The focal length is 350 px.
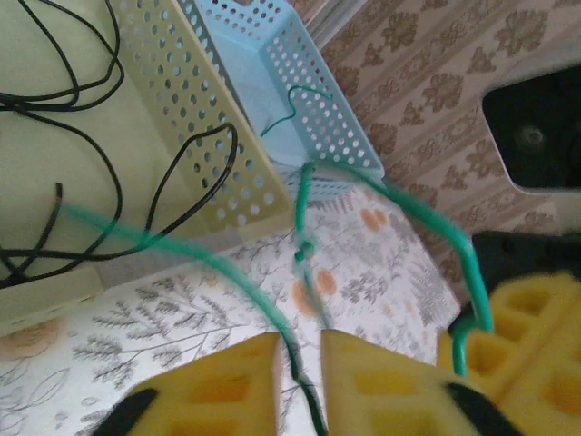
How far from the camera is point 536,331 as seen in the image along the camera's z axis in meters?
0.09

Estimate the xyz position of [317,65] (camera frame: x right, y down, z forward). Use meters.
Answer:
(0.032, -0.207, 0.477)

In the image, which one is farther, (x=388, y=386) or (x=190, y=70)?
(x=190, y=70)

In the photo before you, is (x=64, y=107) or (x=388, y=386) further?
(x=64, y=107)

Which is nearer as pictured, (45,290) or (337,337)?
(337,337)

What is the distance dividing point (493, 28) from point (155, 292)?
0.63m

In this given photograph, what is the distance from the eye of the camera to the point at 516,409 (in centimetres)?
7.8

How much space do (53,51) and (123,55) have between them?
0.183 feet

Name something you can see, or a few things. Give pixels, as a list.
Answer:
- green cable (304,204)

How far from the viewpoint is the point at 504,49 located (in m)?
0.55

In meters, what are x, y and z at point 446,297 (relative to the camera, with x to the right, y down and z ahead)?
(0.247, 0.128, 0.570)

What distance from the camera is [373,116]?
2.273 feet

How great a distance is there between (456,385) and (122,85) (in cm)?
33.5

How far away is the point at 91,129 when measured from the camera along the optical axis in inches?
10.37

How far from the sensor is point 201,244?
0.17 m

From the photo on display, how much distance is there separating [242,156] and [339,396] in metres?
0.22

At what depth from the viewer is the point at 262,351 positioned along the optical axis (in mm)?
79

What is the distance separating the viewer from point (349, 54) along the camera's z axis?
27.74 inches
